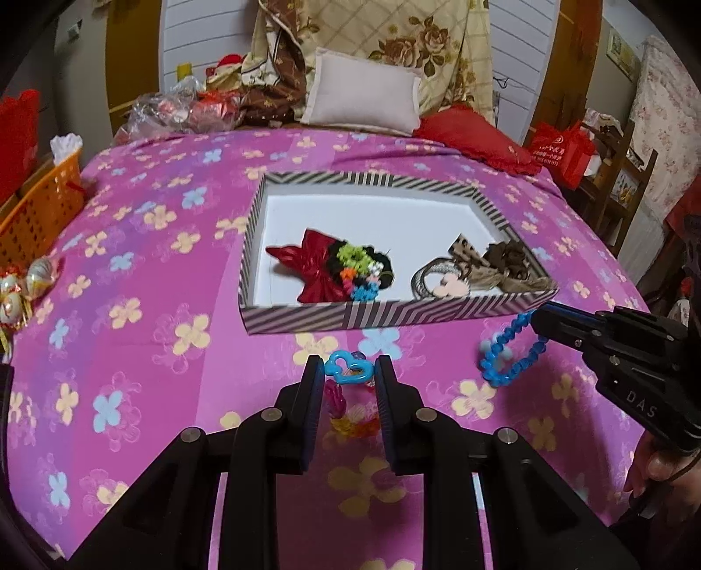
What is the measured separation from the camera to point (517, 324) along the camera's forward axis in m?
0.167

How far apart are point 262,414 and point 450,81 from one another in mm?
1150

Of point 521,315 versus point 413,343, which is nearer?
point 521,315

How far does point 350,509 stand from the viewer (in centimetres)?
13.0

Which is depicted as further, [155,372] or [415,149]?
[415,149]

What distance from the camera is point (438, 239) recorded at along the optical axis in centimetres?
32.3

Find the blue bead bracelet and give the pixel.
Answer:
(510, 353)

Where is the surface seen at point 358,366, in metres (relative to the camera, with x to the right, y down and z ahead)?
(0.004, 0.035, 0.129)

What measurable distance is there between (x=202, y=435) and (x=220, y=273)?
207 millimetres

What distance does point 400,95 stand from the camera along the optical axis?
0.756m

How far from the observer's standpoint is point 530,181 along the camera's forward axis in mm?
608

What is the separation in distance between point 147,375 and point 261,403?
10.2cm

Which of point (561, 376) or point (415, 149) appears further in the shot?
point (415, 149)

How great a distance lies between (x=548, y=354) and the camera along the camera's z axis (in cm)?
22.6

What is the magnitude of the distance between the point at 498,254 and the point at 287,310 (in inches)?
9.30

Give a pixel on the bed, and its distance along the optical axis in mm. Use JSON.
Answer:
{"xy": [130, 271], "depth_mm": 229}

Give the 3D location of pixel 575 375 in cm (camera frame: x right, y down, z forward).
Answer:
(24.5, 8.9, 20.8)

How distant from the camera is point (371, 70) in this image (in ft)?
2.397

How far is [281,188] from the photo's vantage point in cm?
33.7
